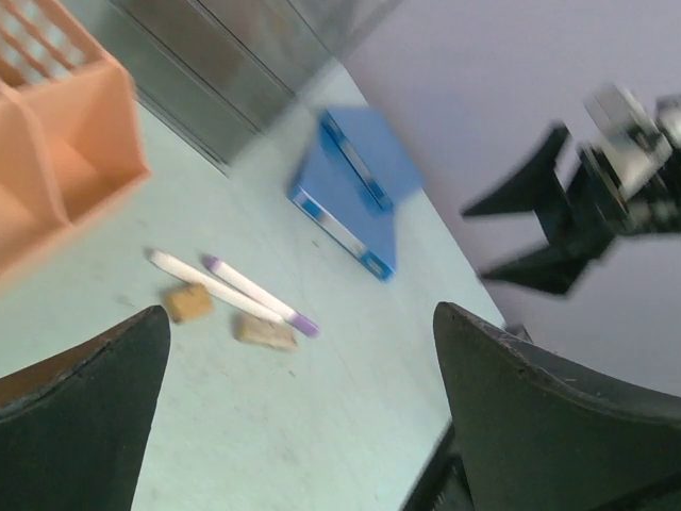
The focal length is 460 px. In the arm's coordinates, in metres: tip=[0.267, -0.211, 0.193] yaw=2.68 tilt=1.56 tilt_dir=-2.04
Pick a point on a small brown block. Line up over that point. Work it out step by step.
Small brown block: at (263, 332)
Spot straight below the gripper: (89, 445)
Offset right in the picture ≈ 0.108 m
Offset up in the picture ≈ 0.108 m
Picture right, in the arm's axes = (cos(yaw), sin(yaw)) = (cos(2.68), sin(2.68)) = (-0.895, 0.445)
Picture up, in the arm's axes = (-sin(yaw), cos(yaw)) = (-0.445, -0.895)
Move = offset right × picture right + offset up × picture up = 0.108 × (-0.895, 0.445) + 0.108 × (-0.445, -0.895) = (-0.145, -0.049) m
New position = tip + move = (0.267, -0.211) + (-0.145, -0.049) = (0.122, -0.260) m
Distance to move = √((-0.145)² + (-0.049)²) = 0.153 m
Lined up before the move (within 0.02 m)? 0.153 ≥ 0.02, so no
